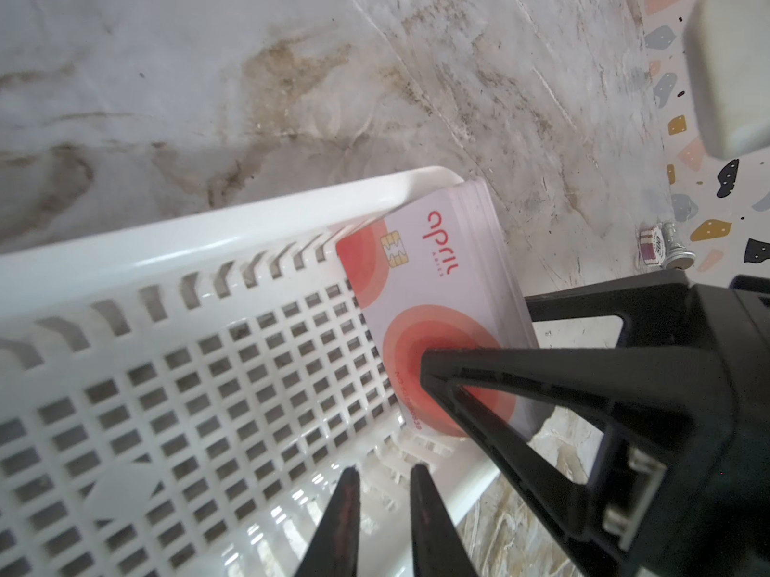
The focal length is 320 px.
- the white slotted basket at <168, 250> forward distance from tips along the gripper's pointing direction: 0.7cm
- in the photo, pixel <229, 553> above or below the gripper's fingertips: below
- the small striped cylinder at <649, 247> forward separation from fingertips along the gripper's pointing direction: 25.7cm
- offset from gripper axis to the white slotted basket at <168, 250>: left 4.7cm, up 6.5cm
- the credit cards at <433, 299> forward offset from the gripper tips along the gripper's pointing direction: 4.2cm
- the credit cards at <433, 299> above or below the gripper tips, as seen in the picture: above
